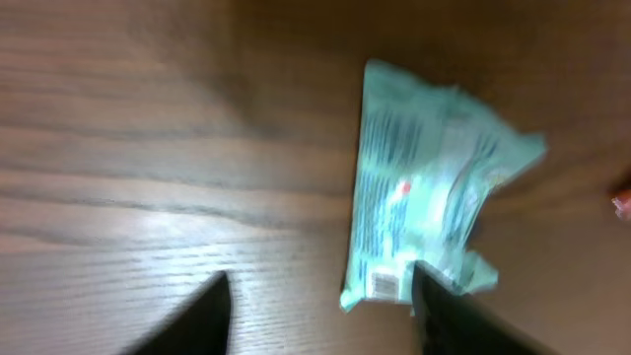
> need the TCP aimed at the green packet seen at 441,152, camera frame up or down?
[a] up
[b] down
a
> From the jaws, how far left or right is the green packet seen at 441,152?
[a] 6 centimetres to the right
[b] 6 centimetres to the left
a
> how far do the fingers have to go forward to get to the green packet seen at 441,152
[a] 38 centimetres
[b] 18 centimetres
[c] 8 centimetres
c
